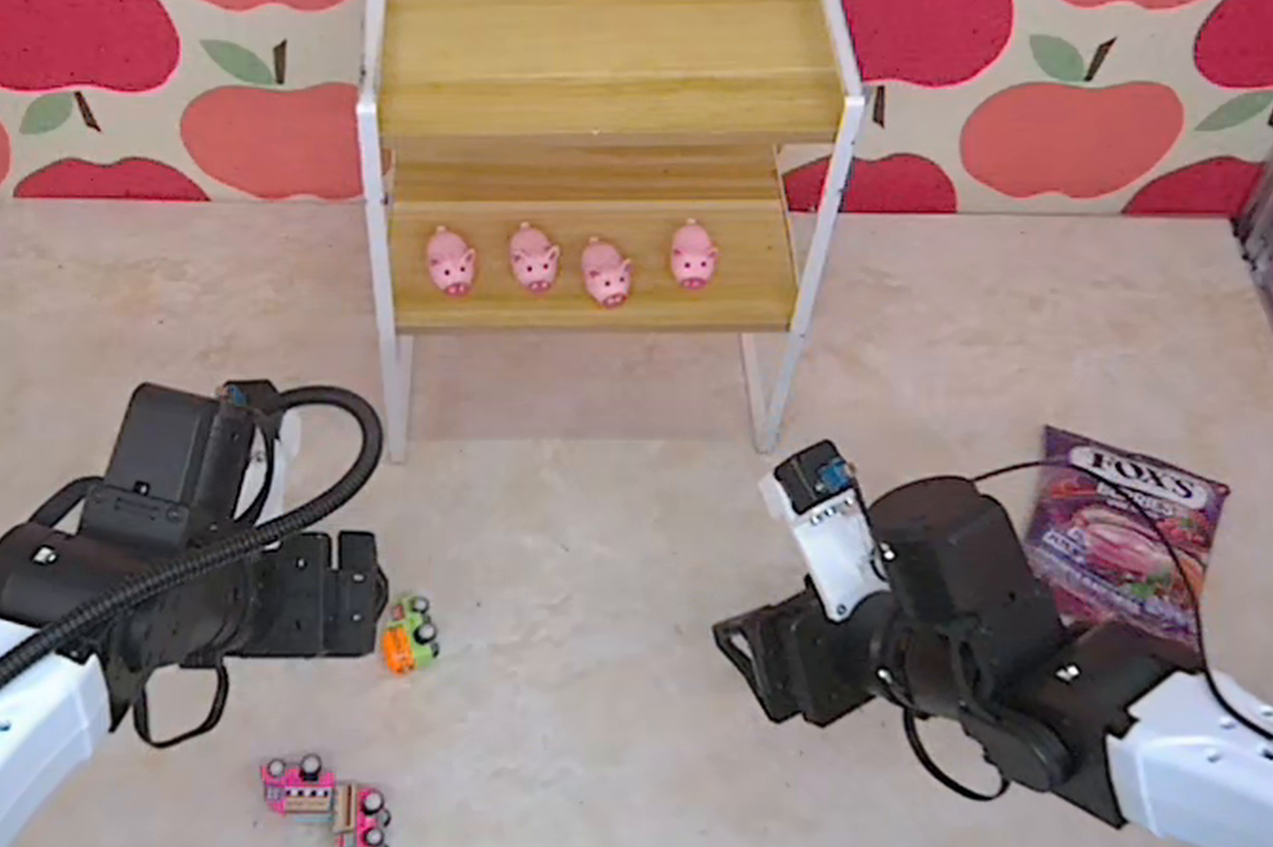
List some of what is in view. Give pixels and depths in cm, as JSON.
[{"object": "wooden two-tier shelf", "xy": [618, 130], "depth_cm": 82.3}, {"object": "pink green toy truck", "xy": [361, 813], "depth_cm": 87.4}, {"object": "pink pig toy", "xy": [532, 257], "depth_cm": 95.9}, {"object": "pink pig toy", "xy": [449, 261], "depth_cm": 95.8}, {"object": "pink pig toy near shelf", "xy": [694, 253], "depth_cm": 96.3}, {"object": "pink toy car", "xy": [304, 790], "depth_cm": 88.2}]
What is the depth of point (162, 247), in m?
1.23
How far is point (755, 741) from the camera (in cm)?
93.0
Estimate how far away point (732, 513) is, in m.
1.05
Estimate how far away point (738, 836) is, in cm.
89.2
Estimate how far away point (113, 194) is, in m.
1.26
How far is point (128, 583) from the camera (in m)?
0.56
